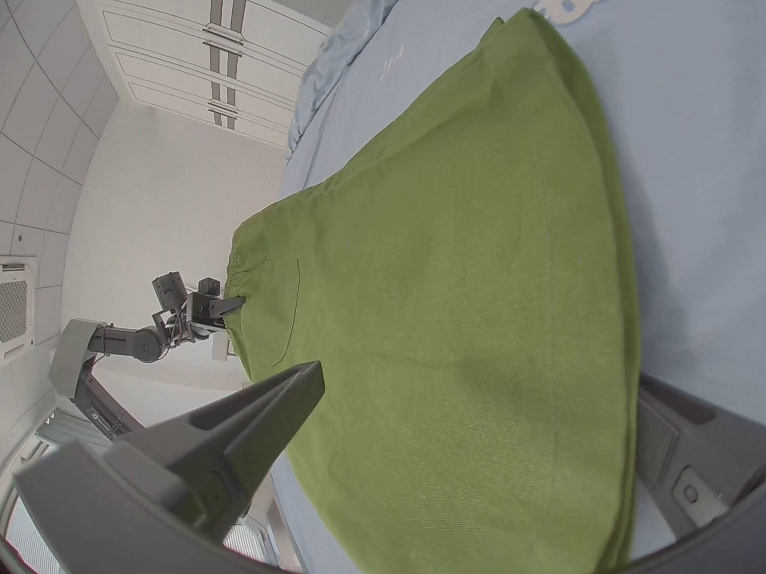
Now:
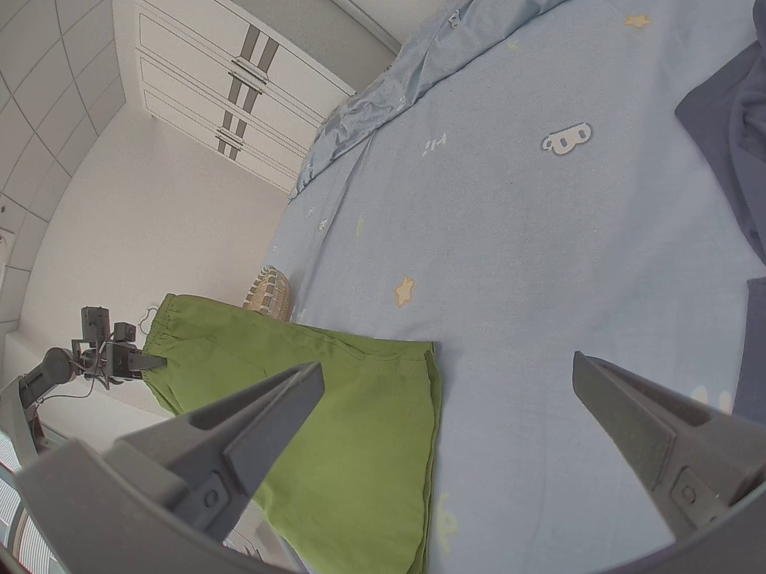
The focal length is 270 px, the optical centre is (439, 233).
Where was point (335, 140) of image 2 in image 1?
[313, 87]
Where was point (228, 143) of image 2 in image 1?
[223, 114]
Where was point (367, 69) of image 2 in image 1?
[348, 6]
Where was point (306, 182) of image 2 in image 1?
[297, 139]
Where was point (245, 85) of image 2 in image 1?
[223, 51]
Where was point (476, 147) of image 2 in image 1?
[437, 50]
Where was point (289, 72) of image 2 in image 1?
[263, 26]
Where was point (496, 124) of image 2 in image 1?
[464, 10]
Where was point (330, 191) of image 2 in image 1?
[310, 145]
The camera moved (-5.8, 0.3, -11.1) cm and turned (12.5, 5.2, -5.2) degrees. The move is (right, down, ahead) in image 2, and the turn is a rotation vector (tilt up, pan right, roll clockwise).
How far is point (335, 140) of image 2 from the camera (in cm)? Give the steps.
In image 1: (313, 87)
Lens distortion: too large to triangulate
Depth ≈ 89.0 cm
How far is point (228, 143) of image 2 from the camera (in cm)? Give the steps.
In image 1: (223, 114)
Lens distortion: too large to triangulate
Depth ≈ 181.6 cm
